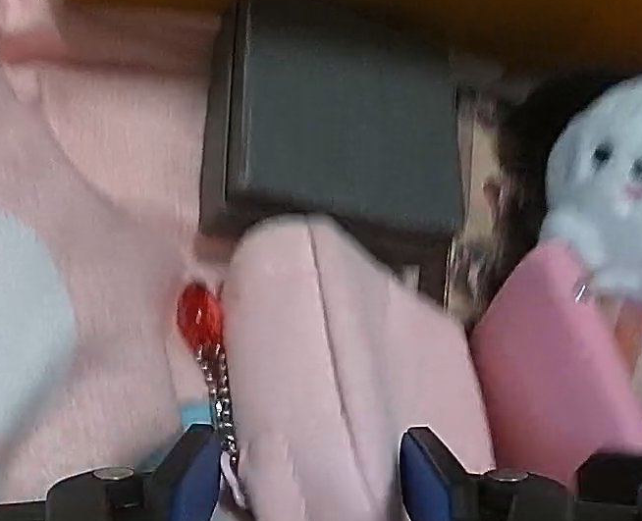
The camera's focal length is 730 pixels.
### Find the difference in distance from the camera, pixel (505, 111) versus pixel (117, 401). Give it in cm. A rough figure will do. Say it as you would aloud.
Twelve centimetres

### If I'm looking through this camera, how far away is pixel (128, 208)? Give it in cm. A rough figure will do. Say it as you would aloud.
Twenty-one centimetres

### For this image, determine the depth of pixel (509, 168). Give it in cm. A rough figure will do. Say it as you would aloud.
Twenty-five centimetres

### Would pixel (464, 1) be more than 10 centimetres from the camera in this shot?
Yes

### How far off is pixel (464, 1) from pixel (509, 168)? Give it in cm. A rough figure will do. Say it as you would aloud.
Six centimetres

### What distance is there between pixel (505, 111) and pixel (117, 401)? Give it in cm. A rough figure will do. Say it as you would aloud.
Eighteen centimetres

